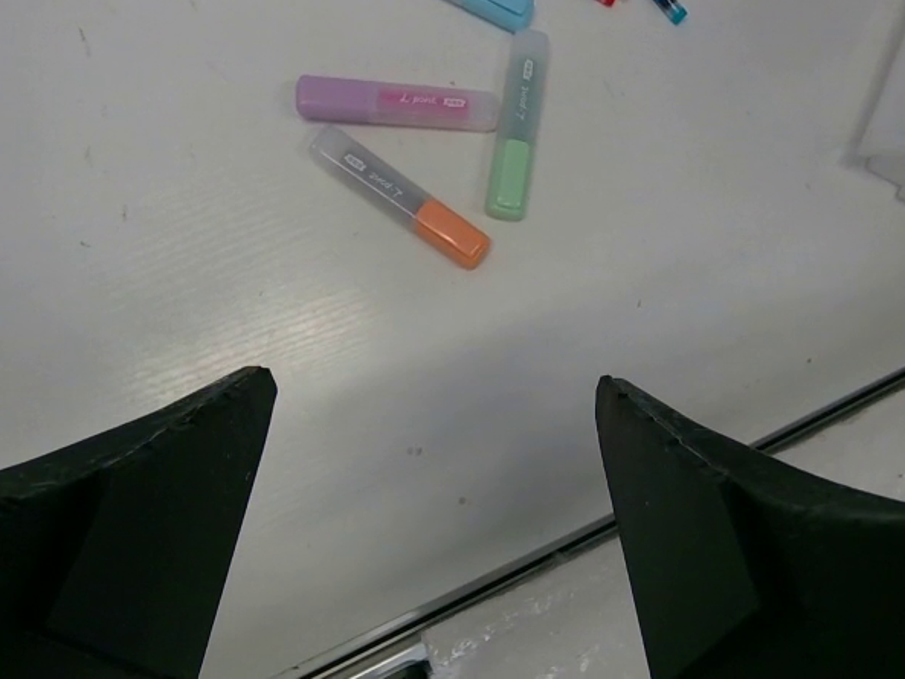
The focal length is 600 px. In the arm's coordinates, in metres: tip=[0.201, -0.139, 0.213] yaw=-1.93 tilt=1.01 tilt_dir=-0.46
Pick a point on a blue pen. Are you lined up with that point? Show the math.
Blue pen: pixel (673, 8)
Where the gripper would land if it went straight down: (391, 386)
Error right in the picture ≈ 0.176 m
Error up in the picture ≈ 0.245 m
Picture right, in the arm's axes = (cos(yaw), sin(yaw)) = (cos(-1.93), sin(-1.93)) = (-0.352, -0.936)
Picture up, in the arm's axes = (-sin(yaw), cos(yaw)) = (0.936, -0.352)
Move = error right × picture right + error up × picture up = 0.176 × (-0.352, -0.936) + 0.245 × (0.936, -0.352) = (0.167, -0.251) m
Goal = tip + move = (0.201, -0.139) + (0.167, -0.251) = (0.368, -0.390) m
Length of the move = √(0.167² + (-0.251)²) = 0.301 m
Lined up (within 0.02 m)? 0.301 ≥ 0.02, so no
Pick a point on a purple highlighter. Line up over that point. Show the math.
Purple highlighter: pixel (324, 98)
Where the gripper would land if it went straight down: (391, 386)
Error right in the picture ≈ -0.043 m
Error up in the picture ≈ 0.162 m
Picture right, in the arm's axes = (cos(yaw), sin(yaw)) = (cos(-1.93), sin(-1.93)) = (-0.352, -0.936)
Picture up, in the arm's axes = (-sin(yaw), cos(yaw)) = (0.936, -0.352)
Move = error right × picture right + error up × picture up = -0.043 × (-0.352, -0.936) + 0.162 × (0.936, -0.352) = (0.167, -0.017) m
Goal = tip + move = (0.201, -0.139) + (0.167, -0.017) = (0.368, -0.156) m
Length of the move = √(0.167² + (-0.017)²) = 0.168 m
Lined up to begin with (within 0.02 m)? 0.168 ≥ 0.02, so no
